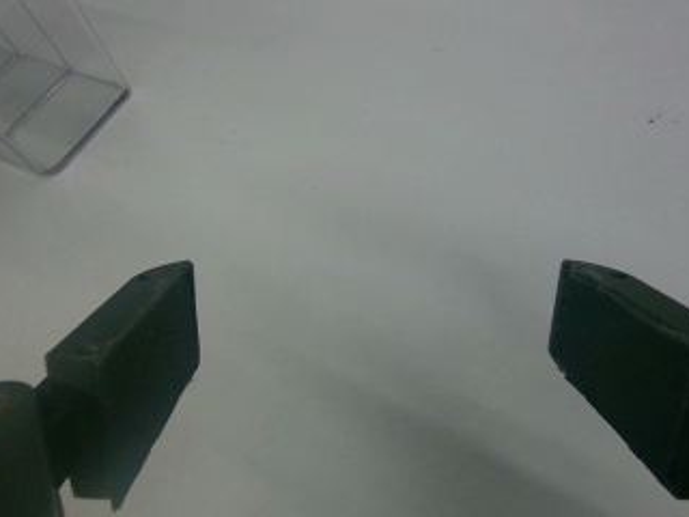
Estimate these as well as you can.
the point at (x=177, y=110) camera depth = 21.1 cm
the point at (x=552, y=386) depth estimate = 13.4 cm
the point at (x=194, y=418) depth from viewpoint = 14.2 cm
true distance the point at (x=35, y=76) to the point at (x=177, y=110) = 9.0 cm
